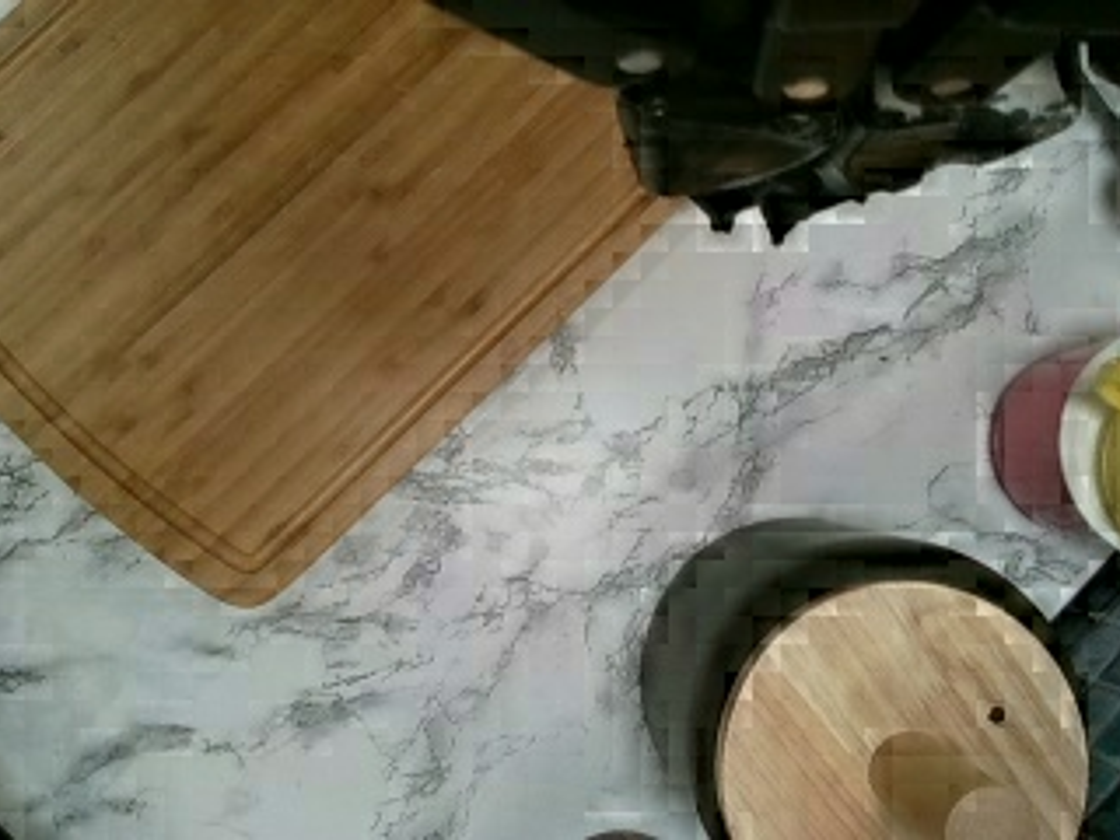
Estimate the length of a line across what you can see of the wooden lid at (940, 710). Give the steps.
Physical span ≈ 13.5 cm
Edge pixels: (729, 710), (1076, 710)
Span in the image = 1076 − 729 = 347 px
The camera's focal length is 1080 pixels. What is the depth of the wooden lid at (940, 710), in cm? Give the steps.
Distance = focal length × physical span ÷ span in the image = 1080 × 13.5 ÷ 347 = 42.0 cm
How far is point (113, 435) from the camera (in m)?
0.525
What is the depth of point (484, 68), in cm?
54.2
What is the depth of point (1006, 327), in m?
0.581
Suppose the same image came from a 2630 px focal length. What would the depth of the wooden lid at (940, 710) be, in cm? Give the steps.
Distance = focal length × physical span ÷ span in the image = 2630 × 13.5 ÷ 347 = 102.3 cm
